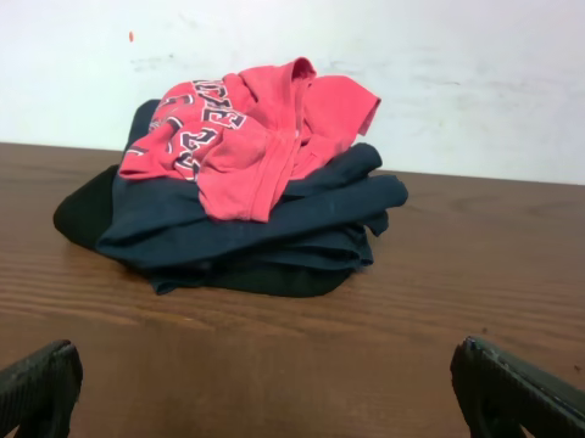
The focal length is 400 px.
**Question:** What's the camera's distance to the surface at (550, 417)?
**Answer:** Its depth is about 0.067 meters.

**Question:** Which sits in front relative to the camera, the surface at (104, 302) or the surface at (375, 399)?
**Answer:** That would be the surface at (375, 399).

**Question:** Now find how far the surface at (375, 399) is from the surface at (104, 302).
**Answer:** approx 0.233 meters

**Question:** Tell me the distance between the camera and the surface at (0, 215).
**Answer:** 0.421 meters.

